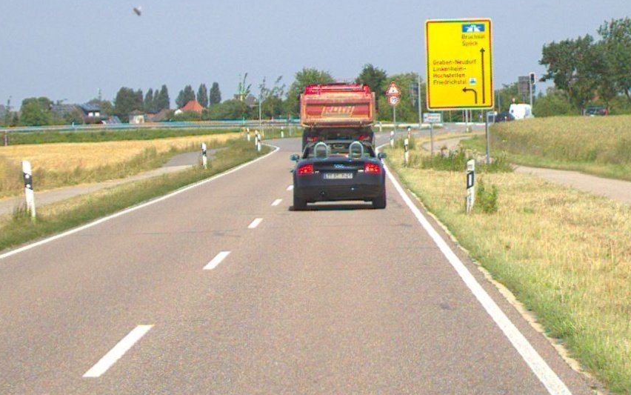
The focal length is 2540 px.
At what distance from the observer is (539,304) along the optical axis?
2170 centimetres

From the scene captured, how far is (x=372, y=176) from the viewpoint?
151 ft

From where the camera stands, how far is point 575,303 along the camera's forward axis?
20462 millimetres

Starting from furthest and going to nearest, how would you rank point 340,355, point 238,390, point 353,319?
point 353,319 → point 340,355 → point 238,390

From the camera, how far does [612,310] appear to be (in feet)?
65.5

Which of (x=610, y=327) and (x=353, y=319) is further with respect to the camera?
(x=353, y=319)

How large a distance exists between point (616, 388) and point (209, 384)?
2.39m

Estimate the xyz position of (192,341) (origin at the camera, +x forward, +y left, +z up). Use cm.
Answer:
(1815, 88, -102)

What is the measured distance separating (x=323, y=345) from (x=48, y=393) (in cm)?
330

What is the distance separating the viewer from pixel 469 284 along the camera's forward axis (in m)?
24.5

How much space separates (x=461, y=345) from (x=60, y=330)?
11.0 ft

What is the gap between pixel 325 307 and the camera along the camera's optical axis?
21.4m

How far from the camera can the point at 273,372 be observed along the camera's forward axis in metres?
15.7

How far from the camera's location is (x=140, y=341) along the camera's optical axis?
18187 millimetres

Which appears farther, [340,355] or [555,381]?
[340,355]

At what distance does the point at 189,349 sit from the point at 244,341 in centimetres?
75

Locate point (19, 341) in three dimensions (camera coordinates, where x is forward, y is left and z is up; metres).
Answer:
(18.54, 2.15, -1.04)

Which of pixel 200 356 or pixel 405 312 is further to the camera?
pixel 405 312

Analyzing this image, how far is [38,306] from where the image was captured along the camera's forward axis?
73.2 ft

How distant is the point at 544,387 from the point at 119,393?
8.09 ft

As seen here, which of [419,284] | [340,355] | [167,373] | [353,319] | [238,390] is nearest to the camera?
[238,390]

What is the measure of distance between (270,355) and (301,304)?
4843mm

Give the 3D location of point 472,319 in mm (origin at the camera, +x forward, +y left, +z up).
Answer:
(19911, -1237, -945)
